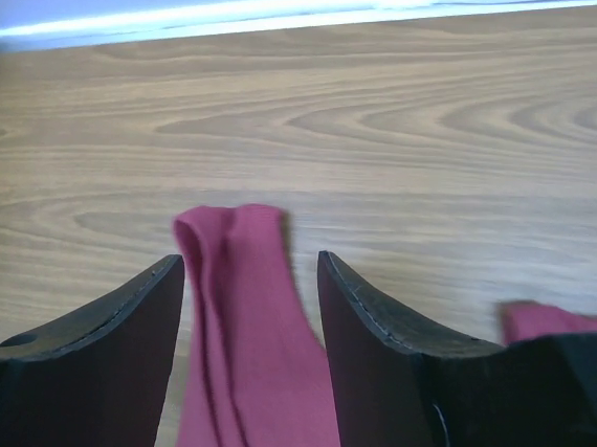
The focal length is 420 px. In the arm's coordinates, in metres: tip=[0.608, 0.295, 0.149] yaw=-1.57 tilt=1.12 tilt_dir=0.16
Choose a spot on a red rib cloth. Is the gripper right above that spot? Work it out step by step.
Red rib cloth: pixel (258, 395)
Going straight down, the gripper lands at: (315, 278)
Gap right in the picture ~ -0.040 m
Gap up in the picture ~ -0.069 m
Picture right, in the arm's axes = (cos(yaw), sin(yaw)) = (cos(-1.57), sin(-1.57)) = (0.001, -1.000)
Picture up, in the arm's axes = (-sin(yaw), cos(yaw)) = (1.000, 0.001)
Move = gap right * picture right + gap up * picture up = -0.040 * (0.001, -1.000) + (-0.069) * (1.000, 0.001) = (-0.069, 0.040) m
New position = tip + move = (0.608, 0.295) + (-0.069, 0.040) = (0.539, 0.335) m
Distance to move = sqrt((-0.069)**2 + 0.040**2) = 0.080 m
Lined up (within 0.02 m)? 0.080 >= 0.02, so no
